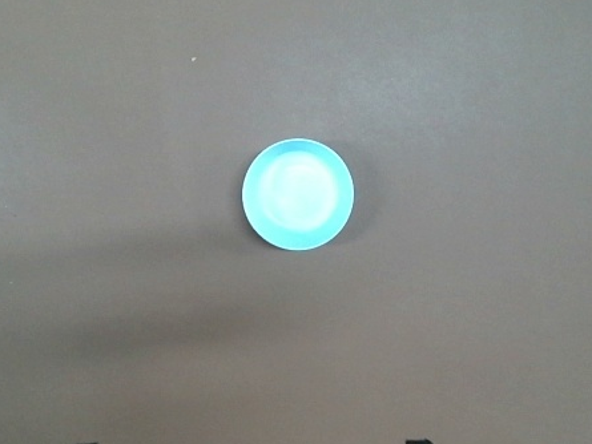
Estimate the camera's range to pixel column 156, row 92. [millimeters] No need to be exact. Tell me briefly.
Pixel column 156, row 92 sits about 590 mm away.
Tell me the distance between the camera and pixel column 551, row 323. [millimeters] No need to be exact. Tell me briefly.
I'd say 619 mm.
Camera distance of pixel column 448, row 367? [millimeters] No need to be exact. Tell me briefly.
Approximately 628 mm.
How far is it from pixel column 156, row 92 over to pixel column 206, row 52? [millimeters] No need to be exact. Tell me briefly.
Somewhere around 72 mm.
Give me the range from the camera to pixel column 170, row 41. [millimeters] No need to be exact. Tell me briefly.
The camera is 583 mm from pixel column 170, row 41.
Could you estimate how far pixel column 249, row 440 is from the camera? [millimeters] No need to be exact. Tell me briefly.
That's 642 mm.
So how far away from us is pixel column 206, row 52 in this picture? [millimeters] No need to be exact. Tell me briefly.
Maybe 584 mm.
